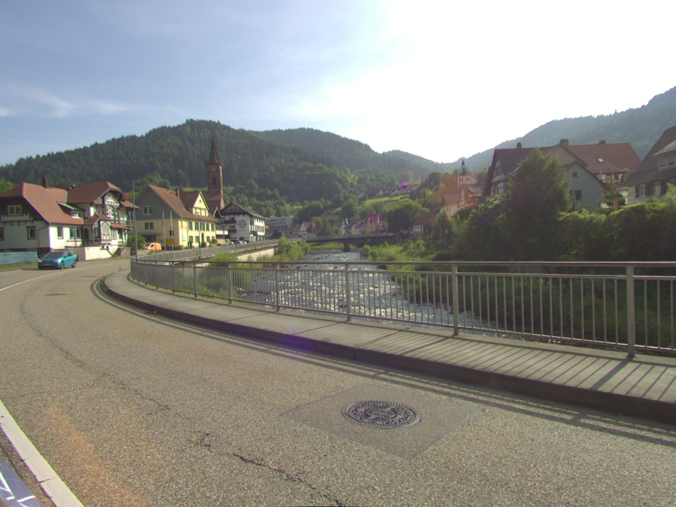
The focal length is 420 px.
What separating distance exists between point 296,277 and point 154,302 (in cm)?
663

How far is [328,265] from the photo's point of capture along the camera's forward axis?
29.4ft

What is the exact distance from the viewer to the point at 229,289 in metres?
12.0

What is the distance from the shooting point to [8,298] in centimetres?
1662

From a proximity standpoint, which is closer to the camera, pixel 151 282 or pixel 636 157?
pixel 151 282

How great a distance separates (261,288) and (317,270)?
212 cm

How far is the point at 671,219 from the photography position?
99.2ft

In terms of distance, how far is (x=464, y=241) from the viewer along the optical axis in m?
57.5

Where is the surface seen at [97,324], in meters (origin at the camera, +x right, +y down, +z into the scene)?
(-5.92, 1.70, 10.22)

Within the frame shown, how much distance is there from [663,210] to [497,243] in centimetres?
1674

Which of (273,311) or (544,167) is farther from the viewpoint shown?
(544,167)

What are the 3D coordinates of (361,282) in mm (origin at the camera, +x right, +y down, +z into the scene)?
(459, 551, 8285)

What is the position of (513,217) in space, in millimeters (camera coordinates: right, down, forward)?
(17362, -3474, 42390)

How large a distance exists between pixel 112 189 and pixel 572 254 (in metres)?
59.7

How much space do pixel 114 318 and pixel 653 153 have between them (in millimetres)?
58626

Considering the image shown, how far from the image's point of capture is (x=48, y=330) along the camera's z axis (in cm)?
924

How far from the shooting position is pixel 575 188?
159 ft

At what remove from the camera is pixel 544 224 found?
39558mm

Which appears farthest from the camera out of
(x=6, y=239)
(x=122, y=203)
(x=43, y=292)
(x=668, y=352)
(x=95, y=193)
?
(x=122, y=203)

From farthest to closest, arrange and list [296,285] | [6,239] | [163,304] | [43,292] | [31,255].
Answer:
[6,239] > [31,255] > [43,292] > [163,304] > [296,285]

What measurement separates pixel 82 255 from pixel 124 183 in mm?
31404

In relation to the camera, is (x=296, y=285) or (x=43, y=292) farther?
(x=43, y=292)

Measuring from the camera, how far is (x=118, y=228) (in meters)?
62.8
